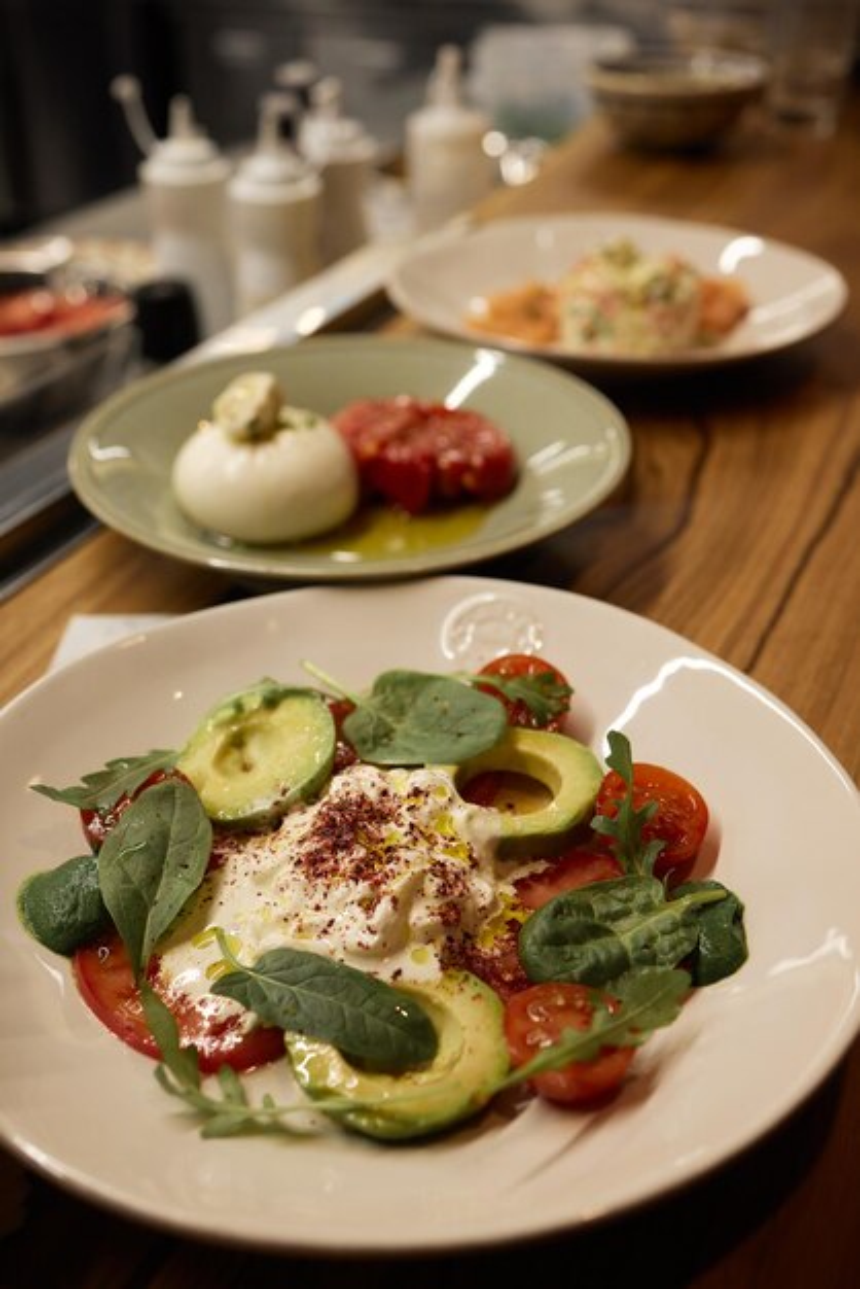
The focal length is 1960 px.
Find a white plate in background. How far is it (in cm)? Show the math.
Position in the image: (568, 237)
Edges: (391, 274), (844, 295)
Span in the image = sqrt((844 - 391)^2 + (295 - 274)^2) = 453 px
True span ≈ 24.7 cm
Distance from the camera = focal length * true span / span in the image = 1960 * 24.7 / 453 = 106.9 cm
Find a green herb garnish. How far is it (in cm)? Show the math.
Position in the image: (332, 1005)
Edges: (219, 946), (437, 1047)
Span in the image = sqrt((437 - 219)^2 + (1047 - 946)^2) = 240 px
True span ≈ 6.6 cm
Distance from the camera = focal length * true span / span in the image = 1960 * 6.6 / 240 = 53.9 cm
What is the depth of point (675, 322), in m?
0.949
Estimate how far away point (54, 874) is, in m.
0.592
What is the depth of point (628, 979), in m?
0.563
